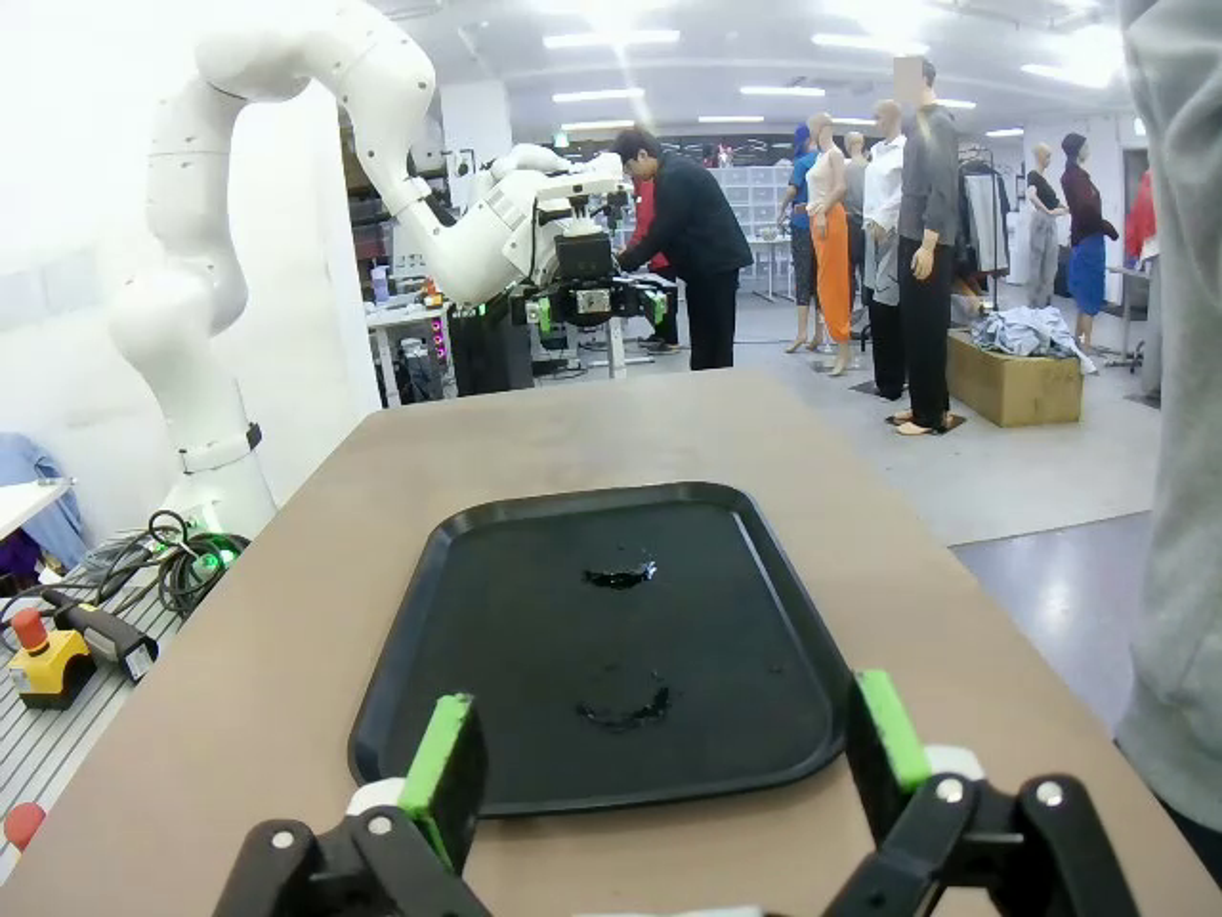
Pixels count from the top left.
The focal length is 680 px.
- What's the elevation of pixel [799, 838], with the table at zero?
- 0.0 cm
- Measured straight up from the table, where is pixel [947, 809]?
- 17.0 cm
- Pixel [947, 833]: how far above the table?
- 17.2 cm
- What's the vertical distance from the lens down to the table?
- 25.4 cm
